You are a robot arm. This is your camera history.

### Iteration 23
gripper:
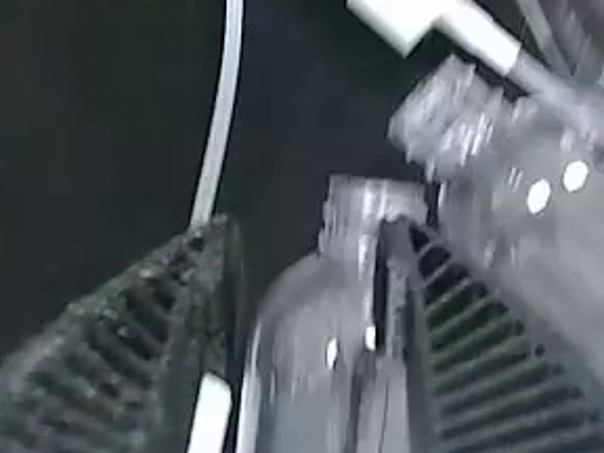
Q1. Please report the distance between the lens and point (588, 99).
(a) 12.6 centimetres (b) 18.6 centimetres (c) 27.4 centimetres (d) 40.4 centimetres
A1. b

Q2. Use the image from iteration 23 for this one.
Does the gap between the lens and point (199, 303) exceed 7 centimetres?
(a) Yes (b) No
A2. a

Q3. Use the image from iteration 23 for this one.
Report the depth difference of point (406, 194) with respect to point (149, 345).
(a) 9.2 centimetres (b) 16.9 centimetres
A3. a


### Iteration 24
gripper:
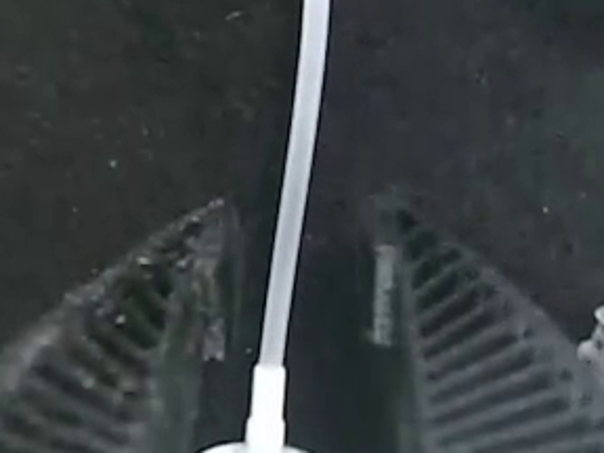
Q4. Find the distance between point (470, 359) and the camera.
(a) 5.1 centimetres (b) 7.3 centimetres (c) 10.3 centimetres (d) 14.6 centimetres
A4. c


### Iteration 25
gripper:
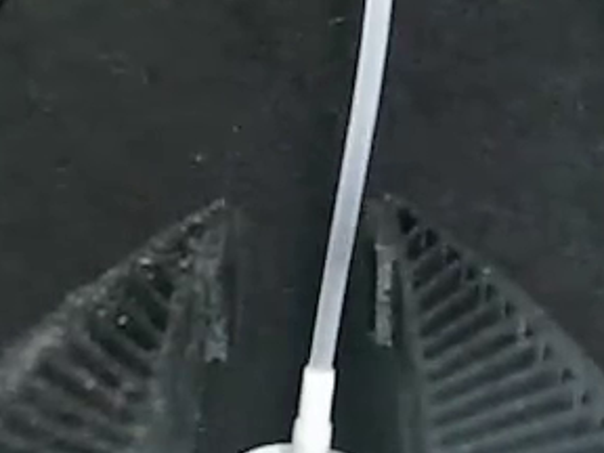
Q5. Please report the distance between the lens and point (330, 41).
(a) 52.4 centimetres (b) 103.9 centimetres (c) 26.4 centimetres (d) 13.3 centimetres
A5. d

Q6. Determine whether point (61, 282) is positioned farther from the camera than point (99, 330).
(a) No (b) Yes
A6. b


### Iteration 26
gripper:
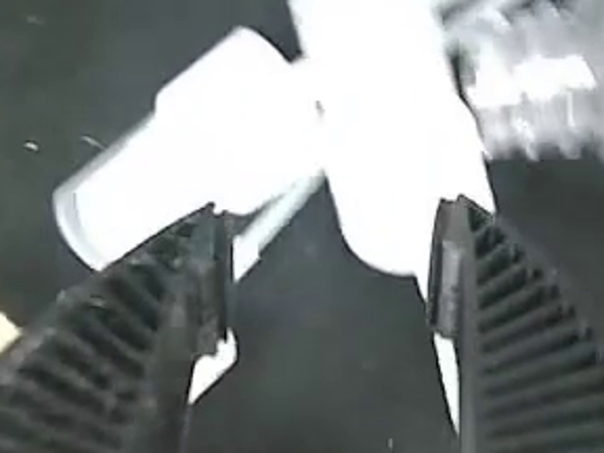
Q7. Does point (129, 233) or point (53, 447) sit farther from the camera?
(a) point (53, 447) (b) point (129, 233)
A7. b

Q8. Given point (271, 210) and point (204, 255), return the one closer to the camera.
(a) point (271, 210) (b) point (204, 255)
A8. b

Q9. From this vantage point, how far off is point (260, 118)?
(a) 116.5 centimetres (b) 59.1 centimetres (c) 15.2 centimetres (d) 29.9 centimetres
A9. c

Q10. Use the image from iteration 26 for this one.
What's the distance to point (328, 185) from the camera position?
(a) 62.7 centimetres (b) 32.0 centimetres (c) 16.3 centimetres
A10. c

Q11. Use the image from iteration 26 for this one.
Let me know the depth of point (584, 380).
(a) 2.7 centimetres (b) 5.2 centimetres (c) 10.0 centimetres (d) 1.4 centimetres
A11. c

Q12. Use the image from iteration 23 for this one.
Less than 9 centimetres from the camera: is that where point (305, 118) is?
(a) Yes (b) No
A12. b

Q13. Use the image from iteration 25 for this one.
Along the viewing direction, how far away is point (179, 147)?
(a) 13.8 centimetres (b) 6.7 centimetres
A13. a

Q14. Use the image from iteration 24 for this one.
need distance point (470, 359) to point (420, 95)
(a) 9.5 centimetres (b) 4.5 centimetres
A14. b

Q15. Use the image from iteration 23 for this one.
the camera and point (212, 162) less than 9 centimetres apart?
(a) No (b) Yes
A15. a

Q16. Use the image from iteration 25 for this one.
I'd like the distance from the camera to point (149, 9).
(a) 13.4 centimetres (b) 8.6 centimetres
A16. a

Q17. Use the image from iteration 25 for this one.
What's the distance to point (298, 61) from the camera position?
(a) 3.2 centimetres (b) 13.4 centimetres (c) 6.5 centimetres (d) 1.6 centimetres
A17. b

